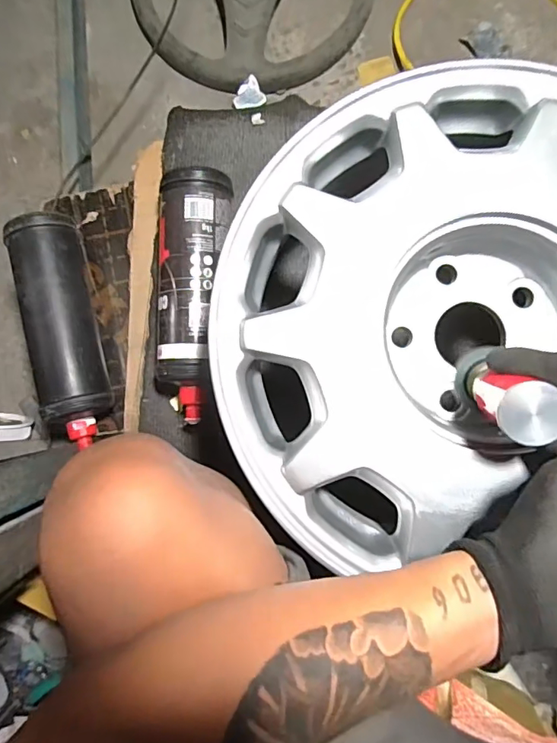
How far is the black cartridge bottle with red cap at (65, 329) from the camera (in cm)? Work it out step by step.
Endpoints: (36, 211), (86, 447)
True size: about 27.8 cm
Size in pixels = sqrt((86 - 36)^2 + (447 - 211)^2) = 241 px
Focal length: about 490 px
Distance = focal length * true size / size in pixels = 490 * 27.8 / 241 = 56.5 cm
